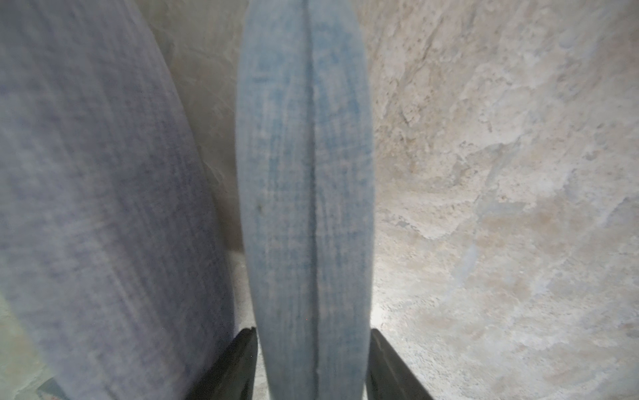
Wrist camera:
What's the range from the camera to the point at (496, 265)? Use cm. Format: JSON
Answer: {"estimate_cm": 12.4}
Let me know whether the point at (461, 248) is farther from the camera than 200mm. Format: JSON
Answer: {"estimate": false}
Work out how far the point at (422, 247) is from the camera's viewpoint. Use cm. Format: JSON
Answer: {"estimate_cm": 11.9}
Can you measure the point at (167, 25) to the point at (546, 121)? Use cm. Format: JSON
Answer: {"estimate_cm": 16.2}
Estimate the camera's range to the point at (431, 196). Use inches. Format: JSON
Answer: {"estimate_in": 4.3}
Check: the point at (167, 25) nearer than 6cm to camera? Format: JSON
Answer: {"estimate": false}
